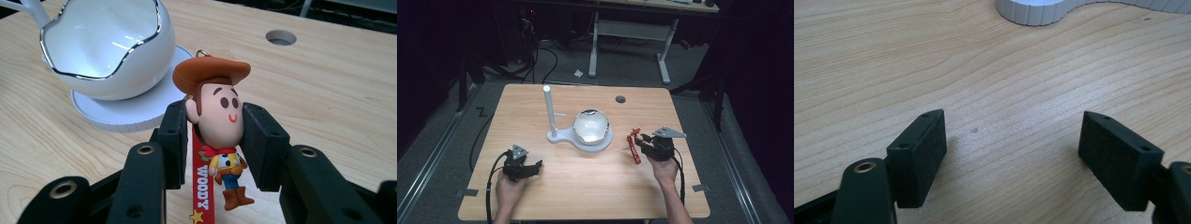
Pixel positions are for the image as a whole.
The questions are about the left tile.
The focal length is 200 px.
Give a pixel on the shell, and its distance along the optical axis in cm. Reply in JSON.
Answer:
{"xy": [105, 46], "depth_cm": 23.5}

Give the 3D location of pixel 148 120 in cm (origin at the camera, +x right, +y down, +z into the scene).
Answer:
(-5.4, 0.9, 22.3)

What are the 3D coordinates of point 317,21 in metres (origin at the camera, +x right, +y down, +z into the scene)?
(0.216, -0.163, 0.364)

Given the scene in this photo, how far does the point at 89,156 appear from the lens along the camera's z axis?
0.698ft

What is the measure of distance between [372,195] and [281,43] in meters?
0.327

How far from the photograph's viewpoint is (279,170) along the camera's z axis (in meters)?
0.078

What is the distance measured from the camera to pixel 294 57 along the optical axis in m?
0.303

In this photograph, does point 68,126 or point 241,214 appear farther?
point 68,126

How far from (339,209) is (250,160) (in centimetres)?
4.5

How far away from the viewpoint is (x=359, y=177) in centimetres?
18.6

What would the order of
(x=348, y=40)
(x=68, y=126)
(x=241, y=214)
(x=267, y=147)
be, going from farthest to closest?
(x=348, y=40) → (x=68, y=126) → (x=241, y=214) → (x=267, y=147)

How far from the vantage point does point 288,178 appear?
7.2 cm

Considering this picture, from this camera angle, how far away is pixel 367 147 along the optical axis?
20.4 cm

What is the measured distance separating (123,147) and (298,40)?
1.014 feet

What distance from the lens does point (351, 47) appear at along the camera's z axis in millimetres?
311

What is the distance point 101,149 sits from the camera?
0.714 ft

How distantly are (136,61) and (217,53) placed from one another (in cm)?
16.5

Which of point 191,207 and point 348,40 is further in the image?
point 348,40
